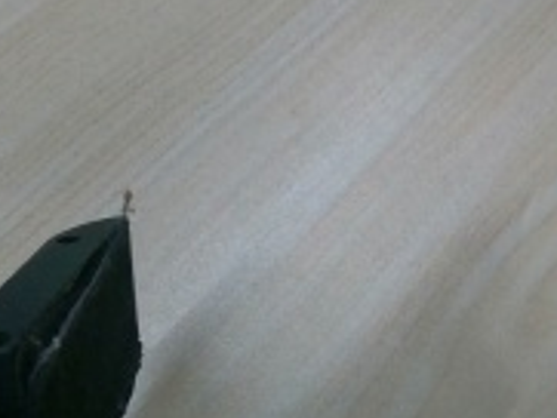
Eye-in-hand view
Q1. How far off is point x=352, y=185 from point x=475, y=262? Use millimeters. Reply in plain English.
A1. The distance is about 28 mm.

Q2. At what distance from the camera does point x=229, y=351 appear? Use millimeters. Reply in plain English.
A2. The camera is 121 mm from point x=229, y=351.

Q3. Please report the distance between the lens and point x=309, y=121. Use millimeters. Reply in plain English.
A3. 139 mm or so.

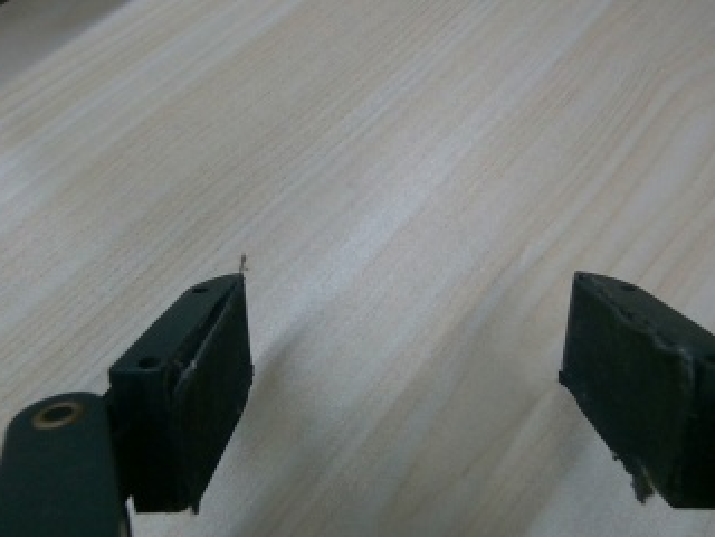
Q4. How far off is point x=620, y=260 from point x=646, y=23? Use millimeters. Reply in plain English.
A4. The distance is about 92 mm.

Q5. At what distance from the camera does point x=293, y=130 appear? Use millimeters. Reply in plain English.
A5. The camera is 145 mm from point x=293, y=130.

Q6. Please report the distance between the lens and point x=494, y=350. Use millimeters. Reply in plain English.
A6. 118 mm or so.

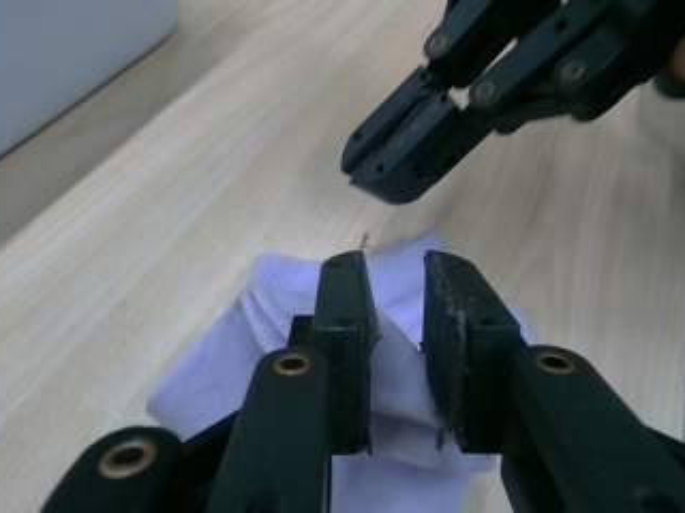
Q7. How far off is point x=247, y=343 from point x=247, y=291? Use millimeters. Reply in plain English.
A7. The distance is about 19 mm.

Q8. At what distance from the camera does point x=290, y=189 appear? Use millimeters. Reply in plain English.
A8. The camera is 195 mm from point x=290, y=189.

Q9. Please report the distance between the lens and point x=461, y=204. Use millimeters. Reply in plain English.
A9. 204 mm or so.

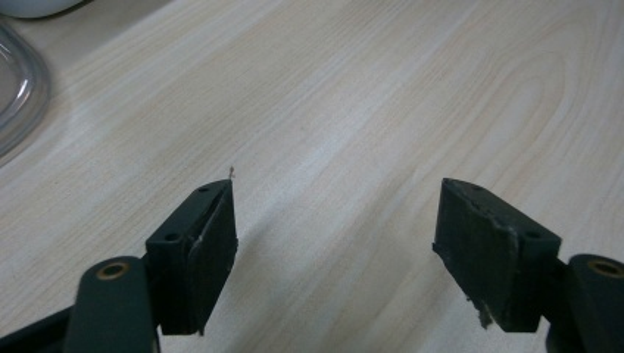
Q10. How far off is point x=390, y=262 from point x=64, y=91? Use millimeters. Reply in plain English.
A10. The distance is about 162 mm.

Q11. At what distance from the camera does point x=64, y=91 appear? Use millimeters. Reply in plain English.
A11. The camera is 145 mm from point x=64, y=91.

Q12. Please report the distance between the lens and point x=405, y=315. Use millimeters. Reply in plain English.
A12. 111 mm or so.

